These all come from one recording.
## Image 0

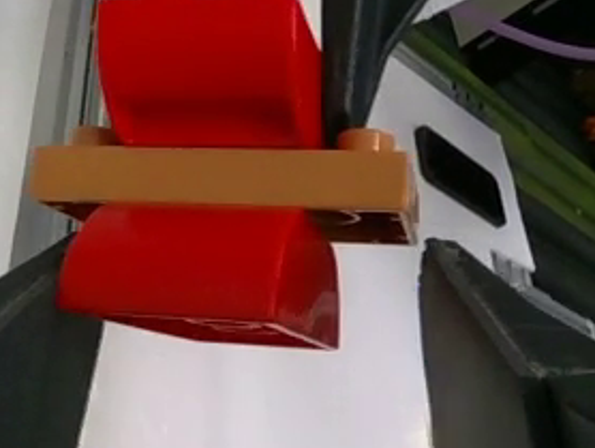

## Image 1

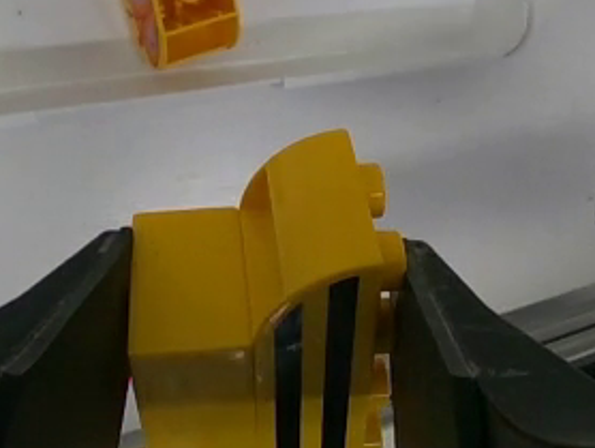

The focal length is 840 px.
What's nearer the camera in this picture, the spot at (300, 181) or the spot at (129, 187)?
the spot at (300, 181)
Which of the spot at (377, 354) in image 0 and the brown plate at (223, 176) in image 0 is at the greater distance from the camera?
the spot at (377, 354) in image 0
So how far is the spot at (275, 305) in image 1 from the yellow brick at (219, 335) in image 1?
roughly 0.011 m
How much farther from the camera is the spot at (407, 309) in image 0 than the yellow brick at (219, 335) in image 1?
0.618 m
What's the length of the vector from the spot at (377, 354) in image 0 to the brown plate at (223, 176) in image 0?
roughly 0.569 m
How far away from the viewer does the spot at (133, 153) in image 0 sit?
roughly 0.138 m
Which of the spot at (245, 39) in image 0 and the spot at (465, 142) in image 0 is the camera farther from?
the spot at (465, 142) in image 0
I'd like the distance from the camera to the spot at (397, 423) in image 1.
roughly 0.127 m
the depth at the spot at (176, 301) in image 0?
roughly 0.119 m
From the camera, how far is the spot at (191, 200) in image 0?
roughly 0.133 m
